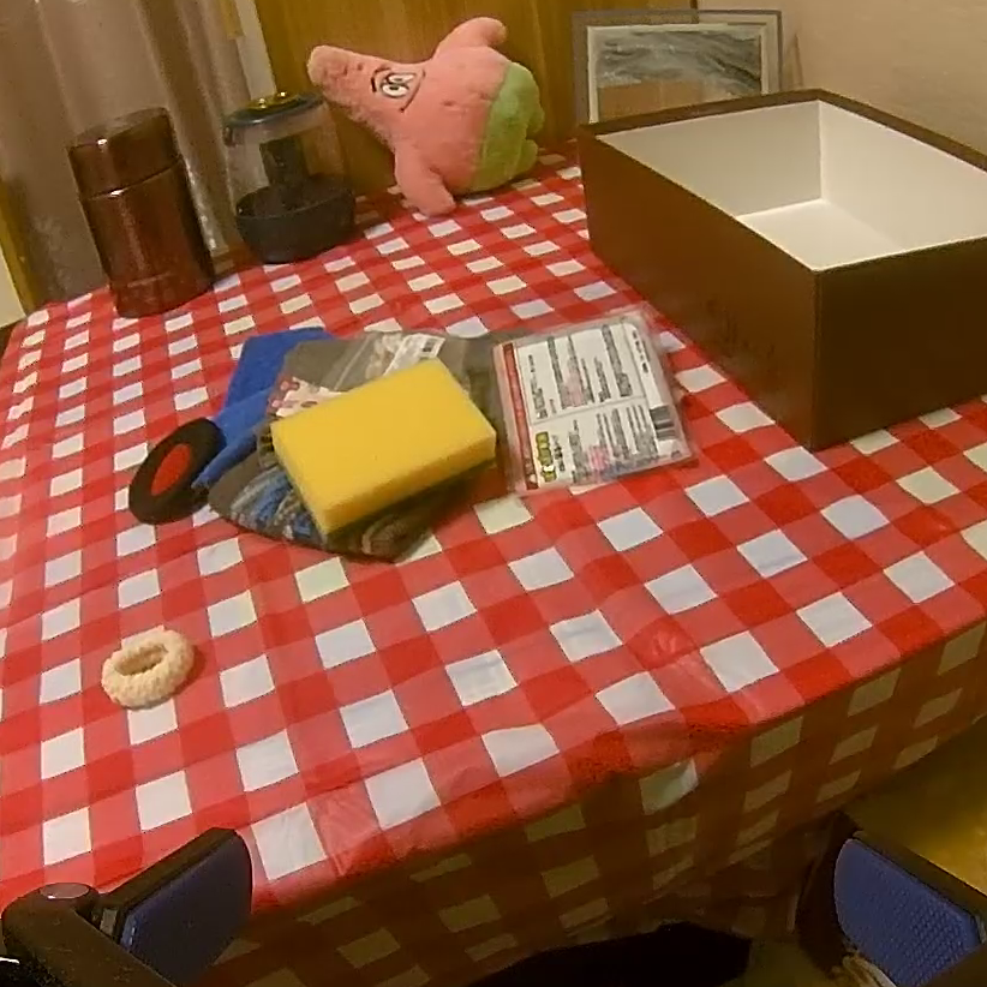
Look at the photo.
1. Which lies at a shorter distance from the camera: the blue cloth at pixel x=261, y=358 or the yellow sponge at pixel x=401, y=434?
the yellow sponge
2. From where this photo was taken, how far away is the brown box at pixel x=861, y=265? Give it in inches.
~16.6 in
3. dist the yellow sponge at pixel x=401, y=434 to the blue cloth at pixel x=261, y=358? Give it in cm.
~21.9 cm
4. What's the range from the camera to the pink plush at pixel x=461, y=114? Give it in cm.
~77.4 cm
